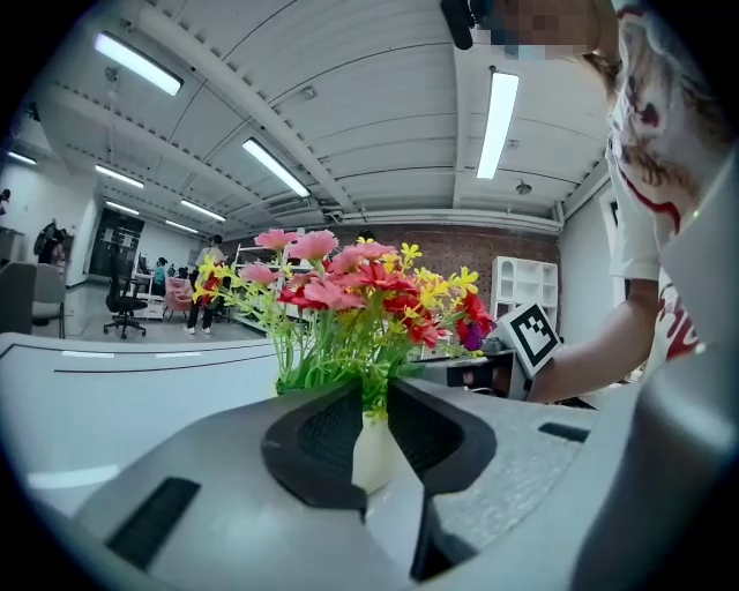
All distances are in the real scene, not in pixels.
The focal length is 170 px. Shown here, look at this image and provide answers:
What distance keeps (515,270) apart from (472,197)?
4.634 feet

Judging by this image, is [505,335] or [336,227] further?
[336,227]

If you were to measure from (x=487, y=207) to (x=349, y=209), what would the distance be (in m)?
2.682

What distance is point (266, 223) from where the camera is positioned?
4530 mm

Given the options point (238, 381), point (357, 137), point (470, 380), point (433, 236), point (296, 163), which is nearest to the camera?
point (470, 380)

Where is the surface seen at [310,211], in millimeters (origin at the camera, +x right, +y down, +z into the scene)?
(-1290, -1710, 3359)

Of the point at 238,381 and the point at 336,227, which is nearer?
the point at 238,381

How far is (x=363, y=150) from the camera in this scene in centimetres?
202.1

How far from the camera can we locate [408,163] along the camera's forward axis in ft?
7.036

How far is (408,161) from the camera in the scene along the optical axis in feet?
6.888

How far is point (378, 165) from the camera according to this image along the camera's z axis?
2285mm

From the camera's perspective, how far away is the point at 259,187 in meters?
2.998

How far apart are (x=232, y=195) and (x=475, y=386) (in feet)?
17.087

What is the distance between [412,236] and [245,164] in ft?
11.012

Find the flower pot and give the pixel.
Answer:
(371, 458)

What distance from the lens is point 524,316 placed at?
15.2cm

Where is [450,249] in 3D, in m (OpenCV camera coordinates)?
(1.405, -0.771, 2.901)

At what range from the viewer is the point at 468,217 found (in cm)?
257.2
